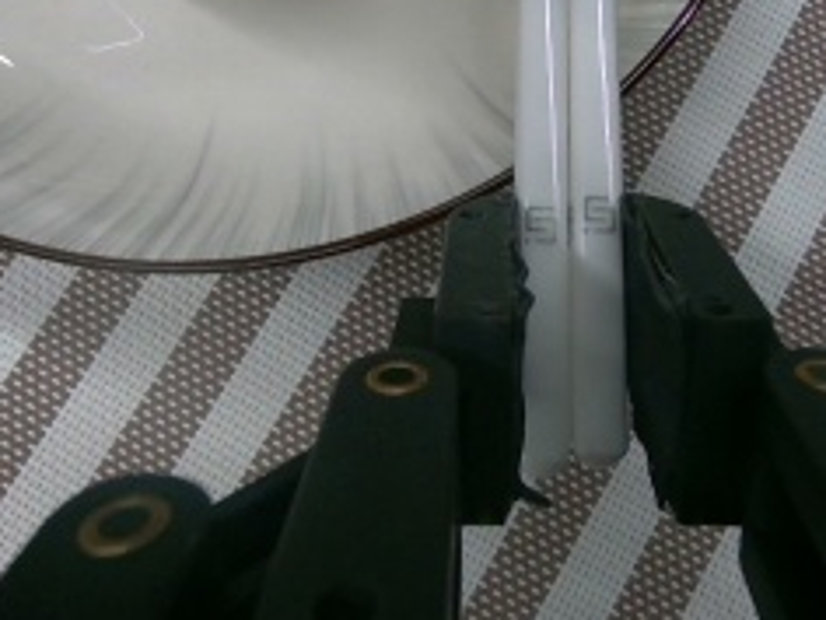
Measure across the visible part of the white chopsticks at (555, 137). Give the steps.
Physical size: about 1.2 cm
Endpoints: (515, 138), (616, 137)
Size in the image = sqrt((616 - 515)^2 + (138 - 137)^2) = 101 px
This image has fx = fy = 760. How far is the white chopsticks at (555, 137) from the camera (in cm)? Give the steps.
Distance = focal length * physical size / size in the image = 760 * 1.2 / 101 = 9.0 cm
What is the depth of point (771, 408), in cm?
6.8
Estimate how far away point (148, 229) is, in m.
0.113
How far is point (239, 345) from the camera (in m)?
0.135
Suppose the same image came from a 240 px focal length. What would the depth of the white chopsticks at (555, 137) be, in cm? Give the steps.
Distance = focal length * physical size / size in the image = 240 * 1.2 / 101 = 2.9 cm
